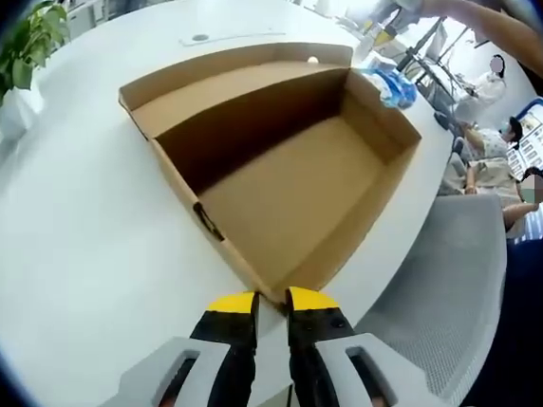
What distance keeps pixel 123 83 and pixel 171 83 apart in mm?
132

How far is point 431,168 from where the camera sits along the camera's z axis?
1.164ft

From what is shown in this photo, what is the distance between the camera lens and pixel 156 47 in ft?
0.941

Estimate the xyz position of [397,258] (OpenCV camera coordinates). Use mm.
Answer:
(183, 81, 243)

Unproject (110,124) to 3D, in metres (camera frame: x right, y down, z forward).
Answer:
(-0.237, -0.115, 0.206)

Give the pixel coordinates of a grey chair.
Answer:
[437,288]

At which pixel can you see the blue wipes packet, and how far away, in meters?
(391,84), 0.377 meters

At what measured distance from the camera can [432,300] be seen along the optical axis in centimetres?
18.4

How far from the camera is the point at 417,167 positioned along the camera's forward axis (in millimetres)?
335

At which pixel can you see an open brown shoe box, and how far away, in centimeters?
(247, 118), 18.8 centimeters

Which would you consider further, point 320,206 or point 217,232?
point 320,206

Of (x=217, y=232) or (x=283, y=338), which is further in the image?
(x=283, y=338)

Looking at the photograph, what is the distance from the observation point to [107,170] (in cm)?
18.7

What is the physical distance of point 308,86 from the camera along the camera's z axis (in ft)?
0.708

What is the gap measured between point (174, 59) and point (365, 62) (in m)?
0.566

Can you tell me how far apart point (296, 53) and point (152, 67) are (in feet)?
0.899

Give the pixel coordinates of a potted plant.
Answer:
(19,51)

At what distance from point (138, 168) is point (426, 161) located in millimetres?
547

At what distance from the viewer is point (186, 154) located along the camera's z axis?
164mm

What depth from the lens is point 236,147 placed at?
21.7 cm
